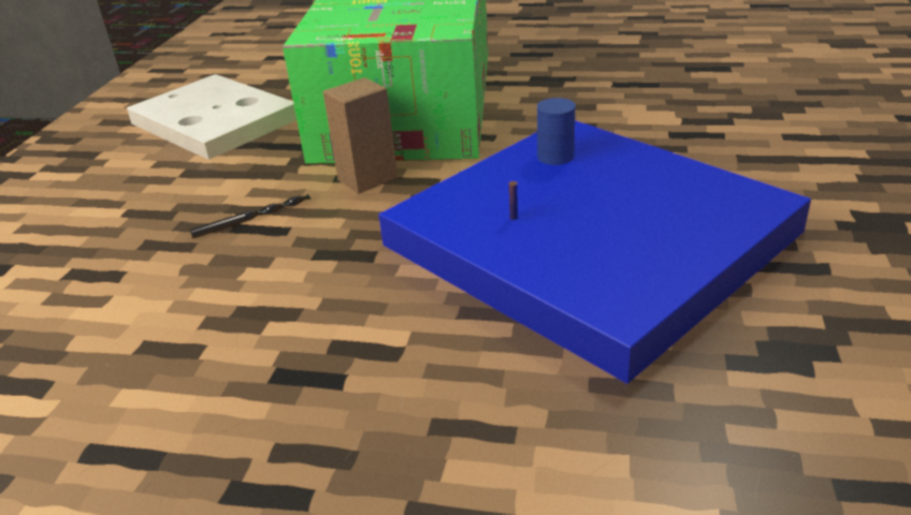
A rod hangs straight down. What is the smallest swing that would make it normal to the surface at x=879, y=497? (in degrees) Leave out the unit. 0
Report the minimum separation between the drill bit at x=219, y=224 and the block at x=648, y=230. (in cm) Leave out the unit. 7.4
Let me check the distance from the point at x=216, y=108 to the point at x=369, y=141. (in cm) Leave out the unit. 18.2
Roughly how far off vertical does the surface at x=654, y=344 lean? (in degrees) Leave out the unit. 0
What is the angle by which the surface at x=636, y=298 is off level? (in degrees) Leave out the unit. 0
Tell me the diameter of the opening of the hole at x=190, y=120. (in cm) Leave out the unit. 1.8
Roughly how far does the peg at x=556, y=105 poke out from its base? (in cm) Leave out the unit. 3.4
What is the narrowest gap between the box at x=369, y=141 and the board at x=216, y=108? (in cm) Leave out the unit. 10.3
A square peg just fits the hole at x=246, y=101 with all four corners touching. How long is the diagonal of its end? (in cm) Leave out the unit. 1.8
